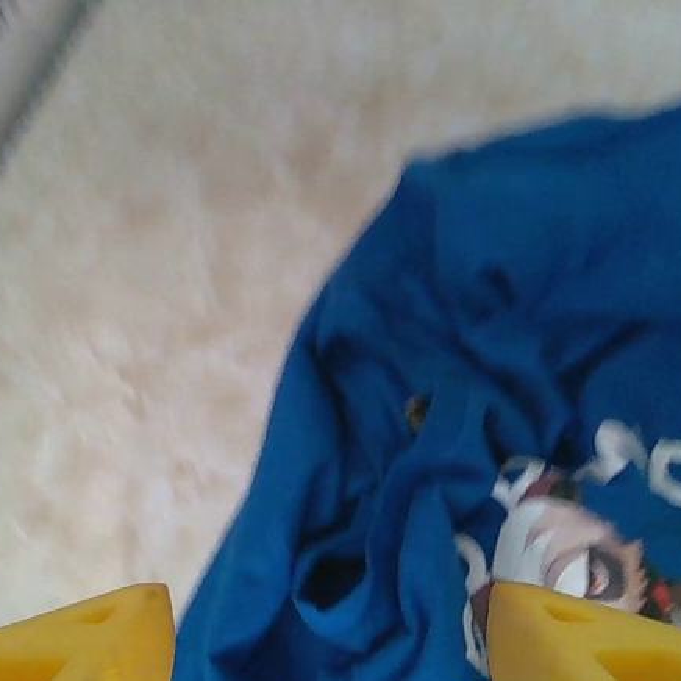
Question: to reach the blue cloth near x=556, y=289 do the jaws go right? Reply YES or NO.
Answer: YES

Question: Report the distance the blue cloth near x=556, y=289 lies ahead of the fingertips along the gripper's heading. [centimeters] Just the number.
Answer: 22.4

